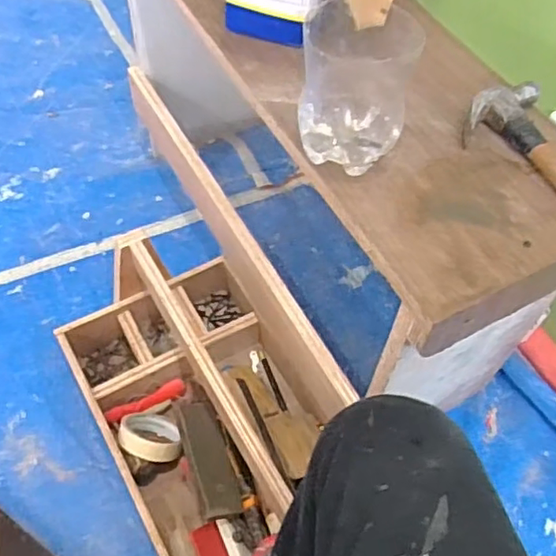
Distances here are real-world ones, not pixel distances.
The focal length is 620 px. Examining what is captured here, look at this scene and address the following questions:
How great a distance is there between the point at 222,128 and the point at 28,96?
0.394m

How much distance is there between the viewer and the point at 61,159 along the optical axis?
113.8 cm

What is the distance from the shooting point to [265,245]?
1.050 metres

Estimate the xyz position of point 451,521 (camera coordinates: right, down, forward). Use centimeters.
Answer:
(12.2, 17.2, 43.2)

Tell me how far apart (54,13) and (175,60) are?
486 millimetres

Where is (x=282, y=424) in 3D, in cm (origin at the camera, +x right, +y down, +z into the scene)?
(0.6, 19.7, 83.1)

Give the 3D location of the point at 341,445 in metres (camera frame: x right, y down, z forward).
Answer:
(0.048, 0.126, 0.465)

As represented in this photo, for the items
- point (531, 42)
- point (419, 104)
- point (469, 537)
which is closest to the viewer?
point (469, 537)

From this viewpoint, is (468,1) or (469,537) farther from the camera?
(468,1)

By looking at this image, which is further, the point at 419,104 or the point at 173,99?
the point at 173,99

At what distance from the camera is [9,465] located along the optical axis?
83.3cm

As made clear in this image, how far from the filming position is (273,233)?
1074 millimetres

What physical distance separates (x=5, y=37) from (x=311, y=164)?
1038mm

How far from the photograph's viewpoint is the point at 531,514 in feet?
2.694

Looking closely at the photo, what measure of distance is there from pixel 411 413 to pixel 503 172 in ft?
0.812

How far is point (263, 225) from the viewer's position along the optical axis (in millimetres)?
1079

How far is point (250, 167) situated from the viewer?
115.0 centimetres

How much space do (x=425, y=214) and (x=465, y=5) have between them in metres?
0.432

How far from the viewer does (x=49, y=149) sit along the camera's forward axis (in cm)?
114.9

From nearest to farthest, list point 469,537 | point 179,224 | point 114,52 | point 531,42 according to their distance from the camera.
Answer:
point 469,537 < point 531,42 < point 179,224 < point 114,52

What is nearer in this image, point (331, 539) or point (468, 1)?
point (331, 539)

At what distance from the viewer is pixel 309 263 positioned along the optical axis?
105.0 cm

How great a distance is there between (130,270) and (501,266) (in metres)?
0.516
